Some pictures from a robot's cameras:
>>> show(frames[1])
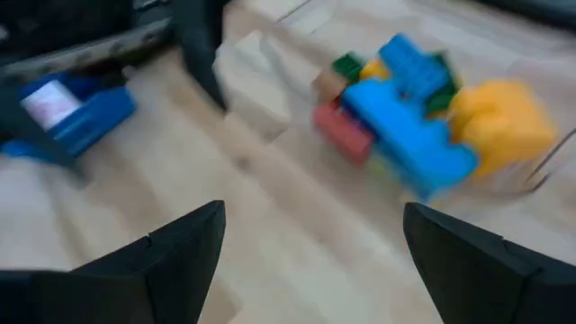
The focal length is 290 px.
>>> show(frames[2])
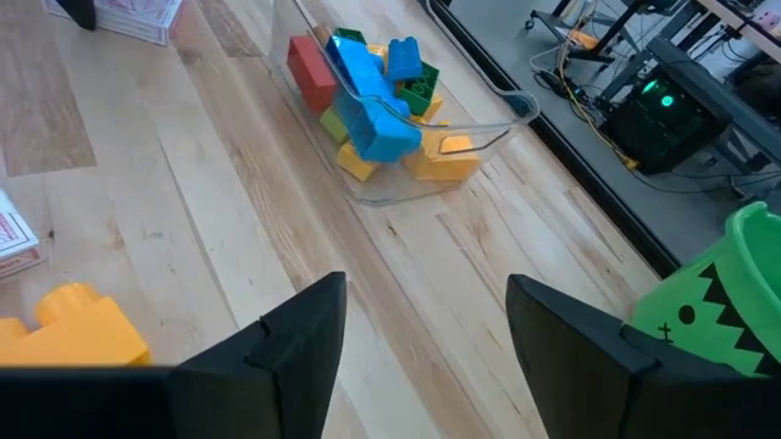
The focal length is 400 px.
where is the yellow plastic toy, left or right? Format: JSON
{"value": "left"}
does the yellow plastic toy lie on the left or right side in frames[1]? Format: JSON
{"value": "right"}
